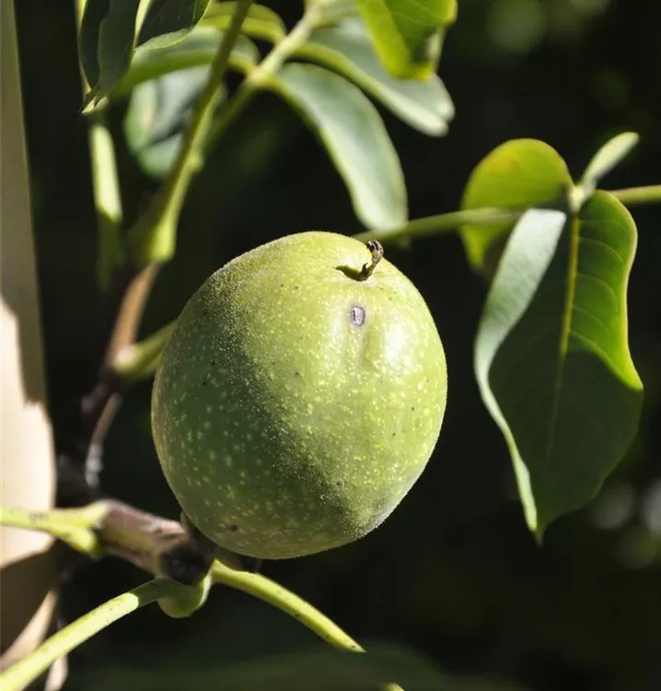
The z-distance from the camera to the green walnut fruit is 203 millimeters.
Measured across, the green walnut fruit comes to 47 millimeters.
